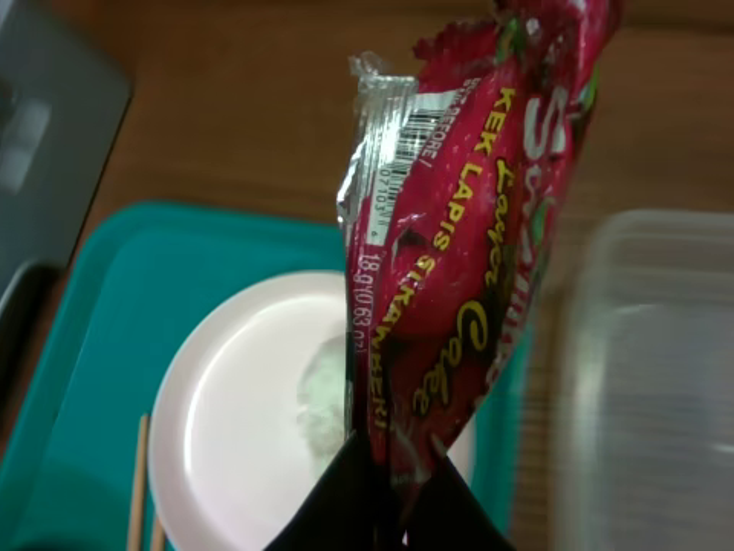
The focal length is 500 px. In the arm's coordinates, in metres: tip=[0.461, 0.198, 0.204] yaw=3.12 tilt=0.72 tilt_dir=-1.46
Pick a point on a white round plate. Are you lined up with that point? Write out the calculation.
White round plate: at (233, 479)
Spot straight below the gripper: (431, 429)
Gap right in the image ≈ -0.115 m
Gap up in the image ≈ -0.028 m
Image right, in the arm's axes = (cos(yaw), sin(yaw)) = (cos(3.12), sin(3.12)) = (-1.000, 0.022)
Image up, in the arm's axes = (-sin(yaw), cos(yaw)) = (-0.022, -1.000)
Move = gap right × image right + gap up × image up = -0.115 × (-1.000, 0.022) + (-0.028) × (-0.022, -1.000) = (0.116, 0.025) m
Target = tip + move = (0.461, 0.198) + (0.116, 0.025) = (0.577, 0.223) m
Length of the move = √(0.116² + 0.025²) = 0.119 m
Lined up (within 0.02 m)? 0.119 ≥ 0.02, so no
